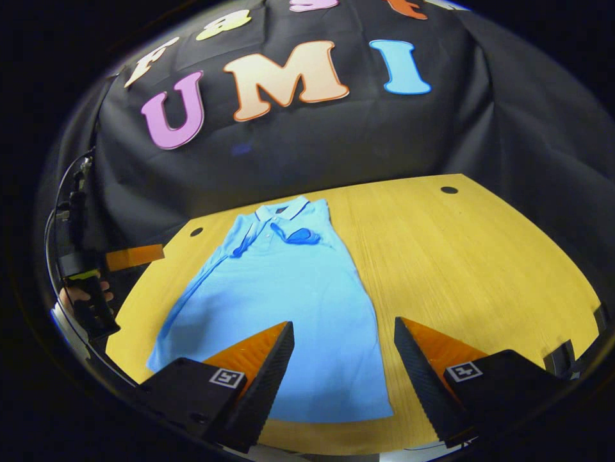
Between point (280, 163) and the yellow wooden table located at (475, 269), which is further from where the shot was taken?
point (280, 163)
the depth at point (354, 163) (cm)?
61.9
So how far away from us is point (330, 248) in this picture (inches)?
15.2
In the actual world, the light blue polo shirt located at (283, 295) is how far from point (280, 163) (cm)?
47.7
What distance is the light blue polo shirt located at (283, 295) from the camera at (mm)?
315
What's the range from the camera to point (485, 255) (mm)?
251
